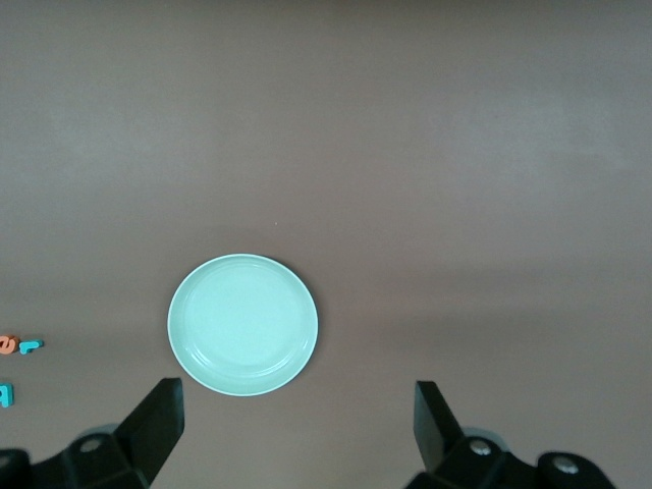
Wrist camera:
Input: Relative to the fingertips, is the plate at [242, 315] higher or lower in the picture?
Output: In the picture, the plate at [242, 315] appears higher than the fingertips.
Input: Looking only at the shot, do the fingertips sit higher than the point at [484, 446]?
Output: Yes.
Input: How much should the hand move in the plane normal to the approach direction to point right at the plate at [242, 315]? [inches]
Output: It's 4.1 inches to the left and 3.2 inches down.
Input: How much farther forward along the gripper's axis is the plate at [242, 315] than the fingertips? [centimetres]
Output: About 37.8 centimetres.
